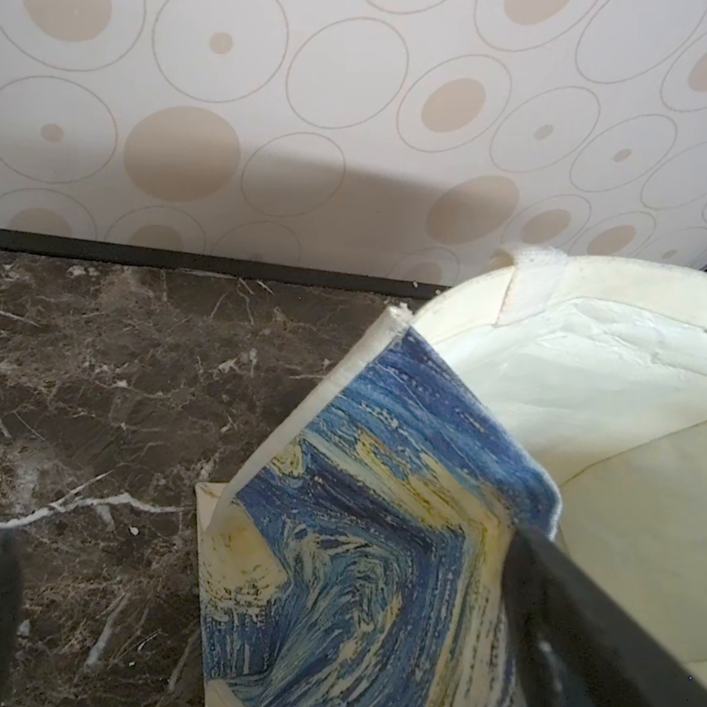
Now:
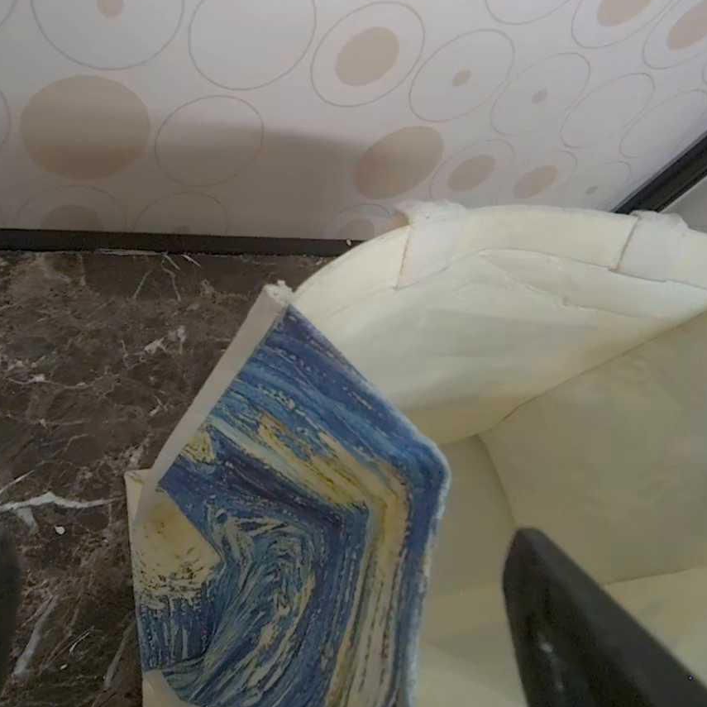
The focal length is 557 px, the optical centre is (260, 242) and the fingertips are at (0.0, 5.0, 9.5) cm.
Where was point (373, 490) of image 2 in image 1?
[472, 513]
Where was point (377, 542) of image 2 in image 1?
[478, 563]
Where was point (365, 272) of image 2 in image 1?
[468, 306]
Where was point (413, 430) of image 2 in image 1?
[525, 455]
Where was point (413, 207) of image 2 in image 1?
[518, 249]
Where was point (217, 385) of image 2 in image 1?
[318, 400]
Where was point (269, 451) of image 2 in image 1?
[365, 468]
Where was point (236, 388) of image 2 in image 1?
[338, 404]
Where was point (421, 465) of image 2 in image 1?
[529, 490]
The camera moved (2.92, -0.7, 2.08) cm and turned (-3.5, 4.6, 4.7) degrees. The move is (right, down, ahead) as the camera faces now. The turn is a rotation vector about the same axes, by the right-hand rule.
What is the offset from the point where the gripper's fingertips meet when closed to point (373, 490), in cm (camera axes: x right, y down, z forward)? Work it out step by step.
Match in image 1: (472, 513)
Lens distortion: small
Without the rotation = (472, 513) rotated by (3.5, -4.6, -4.7) degrees = (436, 450)
Parallax in x = 436 − 373 = 63 px
Pixels from centre = 436 − 260 = 176 px
Depth = (focal length × move right − pixels from centre × move ahead) / parallax = (557 × 2.92 − 176 × 2.08) / 63 = (1626.44 − 366.08) / 63 = 1260.36 / 63 = 20.0 cm
Right of the camera ≈ 4.0 cm
Down from the camera ≈ 8.3 cm
From the fingertips = (right, down, depth) − fingertips = (4.0, 8.3, 20.0) − (0.0, 5.0, 9.5) = (4.0, 3.3, 10.5) cm
If I closed now, would that point be between the fingertips? no
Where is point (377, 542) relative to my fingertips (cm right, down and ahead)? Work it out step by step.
Match in image 1: (478, 563)
Lens distortion: small
Without the rotation = (478, 563) rotated by (3.5, -4.6, -4.7) degrees = (445, 495)
Parallax in x = 445 − 377 = 68 px
Pixels from centre = 445 − 260 = 185 px
Depth = (focal length × move right − pixels from centre × move ahead) / parallax = (557 × 2.92 − 185 × 2.08) / 68 = (1626.44 − 384.8) / 68 = 1241.64 / 68 = 18.3 cm
Right of the camera ≈ 3.8 cm
Down from the camera ≈ 9.3 cm
From the fingertips = (right, down, depth) − fingertips = (3.8, 9.3, 18.3) − (0.0, 5.0, 9.5) = (3.8, 4.3, 8.8) cm
If I closed now, would that point be between the fingertips? no
